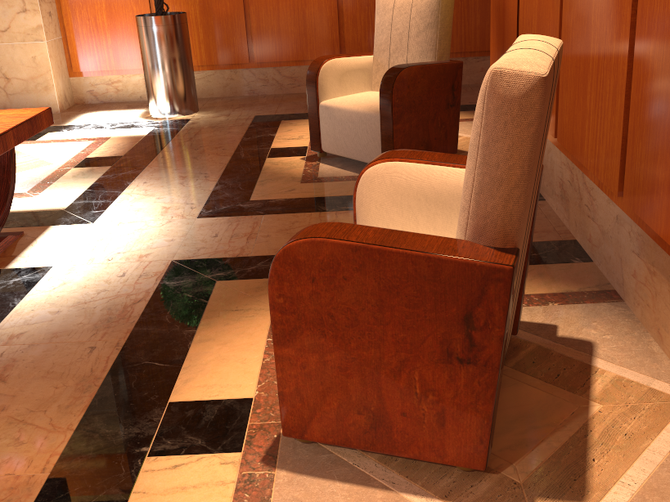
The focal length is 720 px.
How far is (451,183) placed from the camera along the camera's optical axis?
2093mm

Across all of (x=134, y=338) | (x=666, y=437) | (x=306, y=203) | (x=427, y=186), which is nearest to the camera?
(x=666, y=437)

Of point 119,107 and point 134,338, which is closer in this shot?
point 134,338

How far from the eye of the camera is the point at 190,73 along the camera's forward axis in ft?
18.8

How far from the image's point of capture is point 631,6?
2.14m

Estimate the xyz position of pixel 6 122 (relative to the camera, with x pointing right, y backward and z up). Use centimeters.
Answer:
(-148, -329, 58)

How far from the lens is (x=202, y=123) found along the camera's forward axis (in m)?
5.48

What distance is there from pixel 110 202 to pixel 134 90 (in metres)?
2.93

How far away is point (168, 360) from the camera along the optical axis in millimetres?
2334

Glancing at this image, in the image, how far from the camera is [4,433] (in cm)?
204

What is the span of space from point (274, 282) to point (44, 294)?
1.51 metres

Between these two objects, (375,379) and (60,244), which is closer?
(375,379)

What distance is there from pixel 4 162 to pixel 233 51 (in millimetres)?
3166

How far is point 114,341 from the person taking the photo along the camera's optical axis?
8.10ft

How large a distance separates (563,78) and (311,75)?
5.62 feet

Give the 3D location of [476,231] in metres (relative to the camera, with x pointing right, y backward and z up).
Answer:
(0.31, -1.57, 0.04)

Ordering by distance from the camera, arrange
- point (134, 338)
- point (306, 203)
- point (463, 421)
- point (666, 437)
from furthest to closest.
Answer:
point (306, 203) > point (134, 338) > point (666, 437) > point (463, 421)

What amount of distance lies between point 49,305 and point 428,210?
1.50 m

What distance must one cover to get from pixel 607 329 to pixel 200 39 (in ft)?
16.0

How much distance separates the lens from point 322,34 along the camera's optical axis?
6.20 metres

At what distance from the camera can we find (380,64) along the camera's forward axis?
4.30 meters

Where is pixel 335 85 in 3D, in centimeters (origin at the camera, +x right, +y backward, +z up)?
(0, -424, 98)

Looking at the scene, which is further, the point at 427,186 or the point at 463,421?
the point at 427,186
